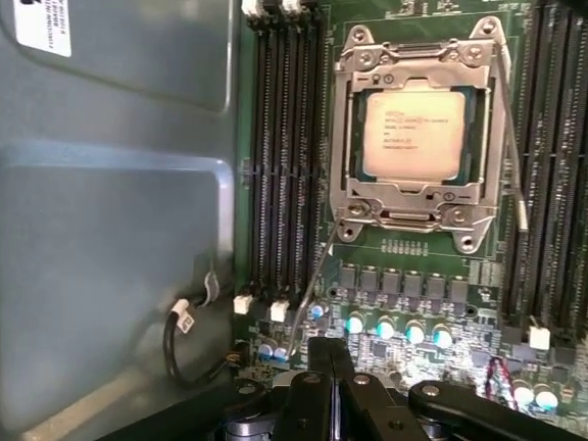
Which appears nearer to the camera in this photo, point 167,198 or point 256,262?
point 167,198

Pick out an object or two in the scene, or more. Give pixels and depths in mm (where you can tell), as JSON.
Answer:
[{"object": "cpu", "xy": [414, 133], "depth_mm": 179}, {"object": "thin wire lever", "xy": [312, 285]}, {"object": "metal-framed socket", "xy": [421, 75], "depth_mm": 176}]

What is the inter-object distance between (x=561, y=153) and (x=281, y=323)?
0.153 m

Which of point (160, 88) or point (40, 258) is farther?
point (160, 88)

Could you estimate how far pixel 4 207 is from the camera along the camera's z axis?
0.353ft

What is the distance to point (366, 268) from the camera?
196 millimetres

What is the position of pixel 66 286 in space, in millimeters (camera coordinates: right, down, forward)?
(-73, 21, 130)

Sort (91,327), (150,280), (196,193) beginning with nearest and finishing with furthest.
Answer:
1. (91,327)
2. (150,280)
3. (196,193)

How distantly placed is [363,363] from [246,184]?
111 mm

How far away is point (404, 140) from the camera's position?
0.591ft

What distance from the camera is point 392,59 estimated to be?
0.183m

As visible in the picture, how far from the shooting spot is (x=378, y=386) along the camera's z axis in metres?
0.109

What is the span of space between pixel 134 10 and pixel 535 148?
16.7cm

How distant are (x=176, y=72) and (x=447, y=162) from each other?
0.122m

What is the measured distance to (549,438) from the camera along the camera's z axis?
0.081 meters

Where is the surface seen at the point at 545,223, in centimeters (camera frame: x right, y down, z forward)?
(10.8, 0.1, 17.1)

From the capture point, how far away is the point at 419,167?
18.0cm

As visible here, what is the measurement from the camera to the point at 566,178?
166 millimetres
